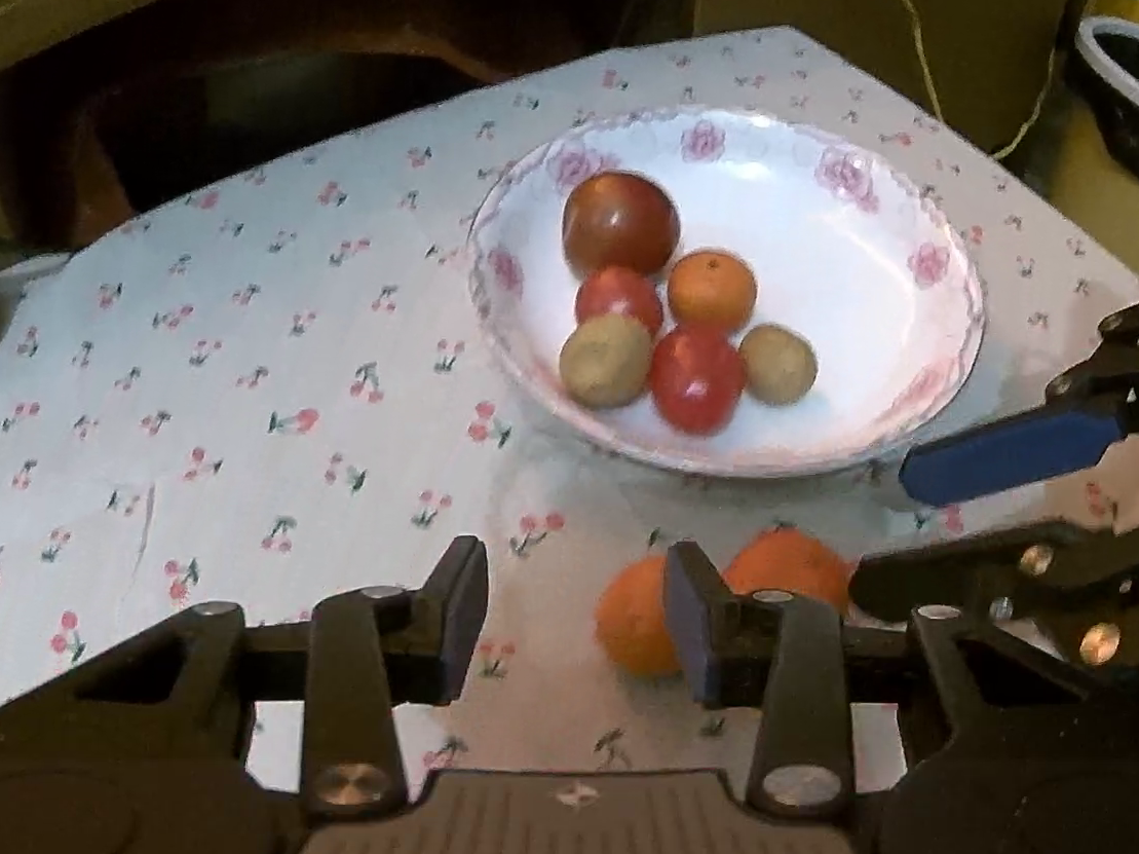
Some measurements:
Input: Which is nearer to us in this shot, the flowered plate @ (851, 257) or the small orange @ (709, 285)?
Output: The small orange.
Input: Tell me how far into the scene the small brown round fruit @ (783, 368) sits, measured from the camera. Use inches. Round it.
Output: 9 inches.
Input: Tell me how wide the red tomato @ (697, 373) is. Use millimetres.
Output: 29 millimetres.
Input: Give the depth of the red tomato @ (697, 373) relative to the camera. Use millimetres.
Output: 222 millimetres.
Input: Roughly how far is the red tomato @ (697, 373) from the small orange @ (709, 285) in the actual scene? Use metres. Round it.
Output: 0.04 metres.
